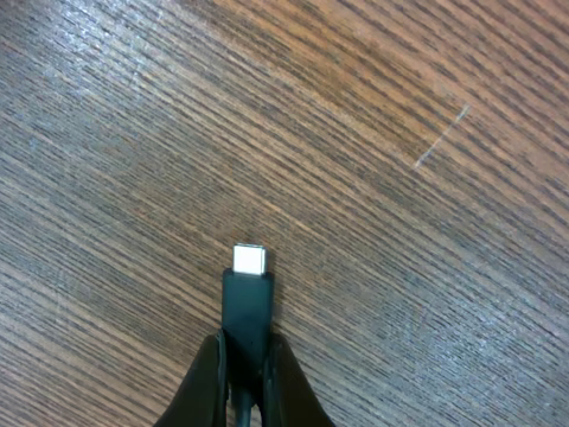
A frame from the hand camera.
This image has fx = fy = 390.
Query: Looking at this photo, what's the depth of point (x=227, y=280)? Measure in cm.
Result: Approximately 9.2 centimeters.
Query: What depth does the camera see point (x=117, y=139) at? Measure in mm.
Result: Approximately 89 millimeters.
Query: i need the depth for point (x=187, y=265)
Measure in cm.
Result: Approximately 9.5 centimeters.
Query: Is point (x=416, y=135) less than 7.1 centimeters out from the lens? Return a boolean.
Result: False
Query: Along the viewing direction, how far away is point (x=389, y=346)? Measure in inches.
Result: Approximately 4.0 inches.
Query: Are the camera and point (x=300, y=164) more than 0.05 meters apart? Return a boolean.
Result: True
